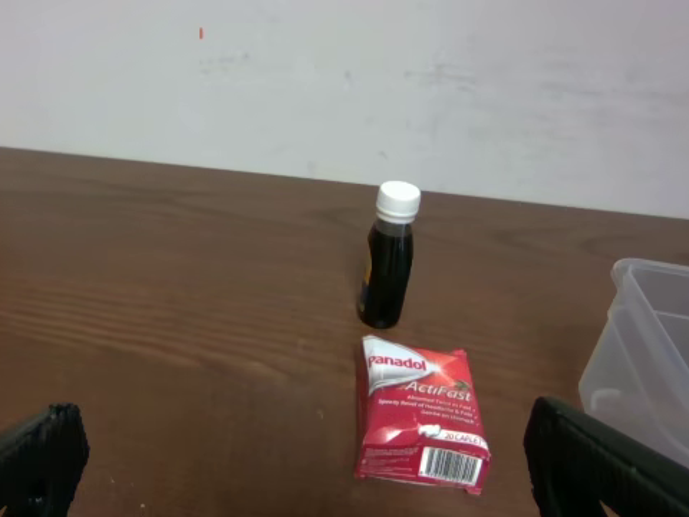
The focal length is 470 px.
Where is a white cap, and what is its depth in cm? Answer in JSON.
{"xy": [398, 194], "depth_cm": 31.9}
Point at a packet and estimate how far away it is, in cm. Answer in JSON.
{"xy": [421, 424], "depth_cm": 25.2}
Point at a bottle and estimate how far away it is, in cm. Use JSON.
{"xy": [388, 266], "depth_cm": 33.9}
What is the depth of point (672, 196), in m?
0.537
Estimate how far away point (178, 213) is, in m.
0.517
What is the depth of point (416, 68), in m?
0.510
